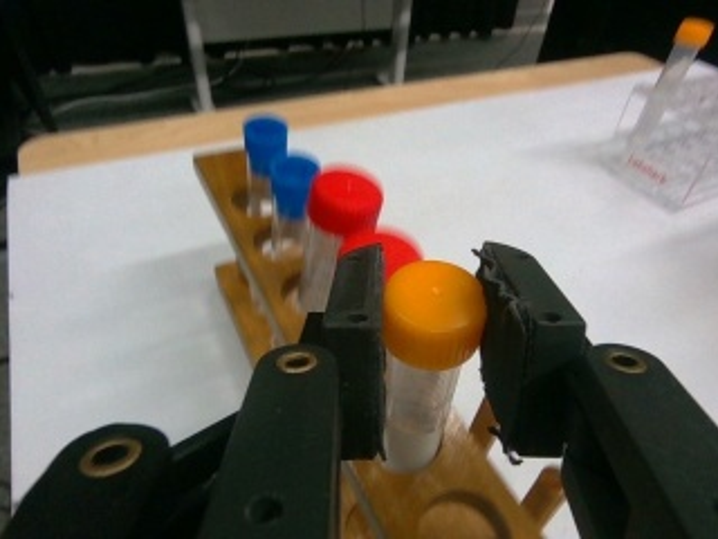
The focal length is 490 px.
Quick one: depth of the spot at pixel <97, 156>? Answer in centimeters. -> 42.3 cm.
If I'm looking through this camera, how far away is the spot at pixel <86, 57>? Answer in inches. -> 74.6 in.
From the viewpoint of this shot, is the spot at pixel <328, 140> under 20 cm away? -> Nope.
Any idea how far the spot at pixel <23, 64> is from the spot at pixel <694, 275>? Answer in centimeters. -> 152.9 cm.
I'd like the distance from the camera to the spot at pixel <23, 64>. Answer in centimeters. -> 127.2 cm.
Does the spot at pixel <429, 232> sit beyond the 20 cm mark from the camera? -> Yep.
